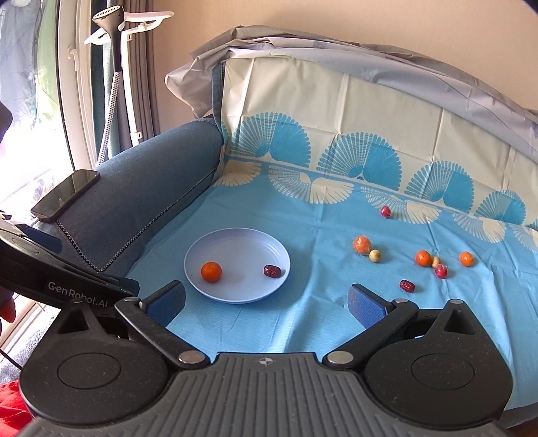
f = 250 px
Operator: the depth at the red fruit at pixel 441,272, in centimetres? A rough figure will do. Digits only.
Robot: 45
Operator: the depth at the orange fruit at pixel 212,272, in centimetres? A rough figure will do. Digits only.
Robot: 43
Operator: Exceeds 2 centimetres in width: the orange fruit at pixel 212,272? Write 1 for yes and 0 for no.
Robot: 1
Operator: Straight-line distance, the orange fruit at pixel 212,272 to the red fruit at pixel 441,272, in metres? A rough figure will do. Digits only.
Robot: 0.48
